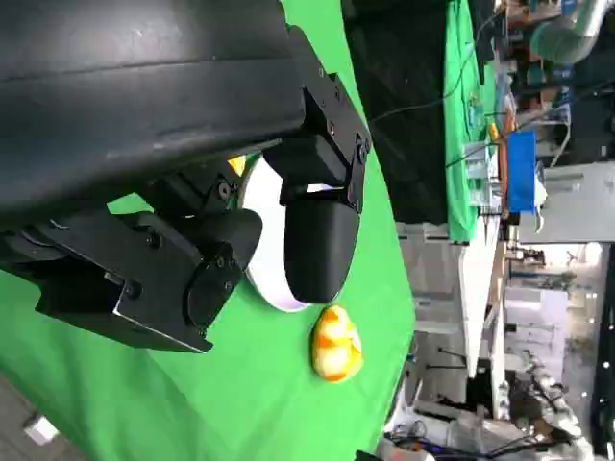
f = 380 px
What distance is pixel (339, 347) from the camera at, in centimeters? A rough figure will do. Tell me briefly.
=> Seen from the camera, pixel (339, 347) lies at a depth of 51 centimeters.
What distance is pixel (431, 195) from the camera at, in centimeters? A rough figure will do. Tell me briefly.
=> Seen from the camera, pixel (431, 195) lies at a depth of 112 centimeters.
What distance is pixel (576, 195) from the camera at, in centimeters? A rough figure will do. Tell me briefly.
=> Seen from the camera, pixel (576, 195) lies at a depth of 157 centimeters.
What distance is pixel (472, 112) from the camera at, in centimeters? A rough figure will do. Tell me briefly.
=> Seen from the camera, pixel (472, 112) lies at a depth of 111 centimeters.
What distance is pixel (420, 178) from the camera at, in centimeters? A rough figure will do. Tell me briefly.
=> Seen from the camera, pixel (420, 178) lies at a depth of 111 centimeters.
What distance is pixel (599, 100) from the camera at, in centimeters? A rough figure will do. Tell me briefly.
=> Seen from the camera, pixel (599, 100) lies at a depth of 212 centimeters.
